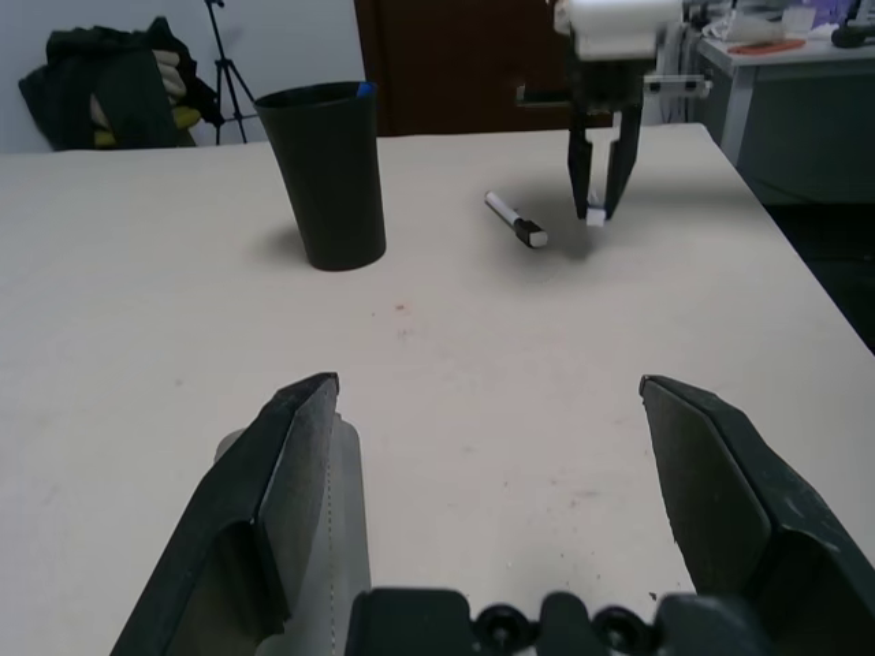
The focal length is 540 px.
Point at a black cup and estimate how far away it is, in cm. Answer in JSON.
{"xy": [320, 126], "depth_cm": 32.0}
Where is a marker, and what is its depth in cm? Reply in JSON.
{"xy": [527, 231], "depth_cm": 38.7}
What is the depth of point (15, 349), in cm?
34.0
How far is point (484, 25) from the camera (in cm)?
190.4
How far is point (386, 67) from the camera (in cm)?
203.0
